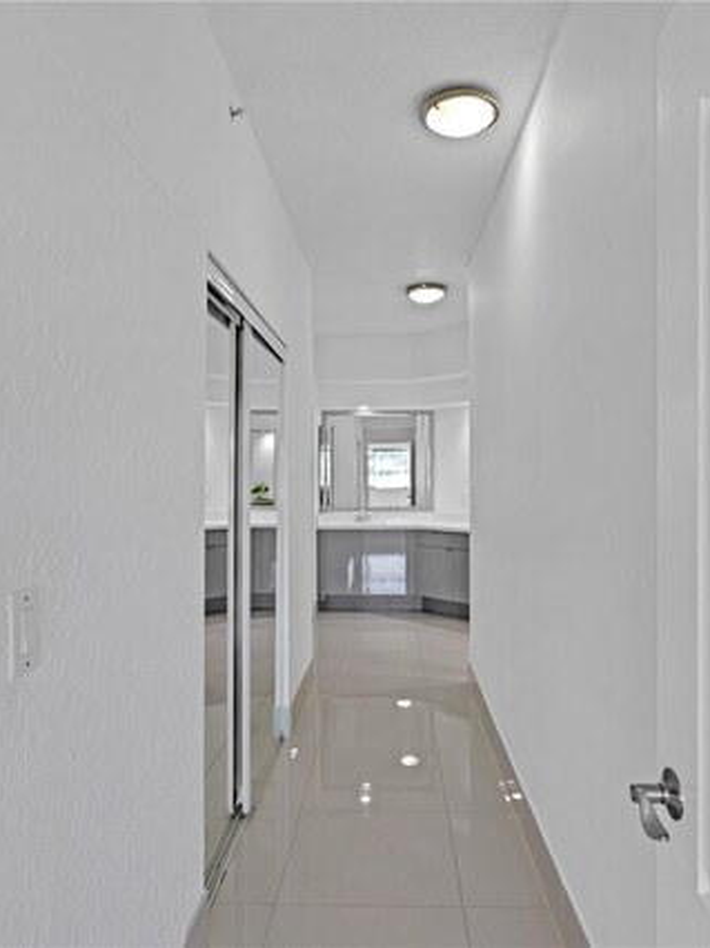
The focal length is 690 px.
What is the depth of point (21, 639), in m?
1.06
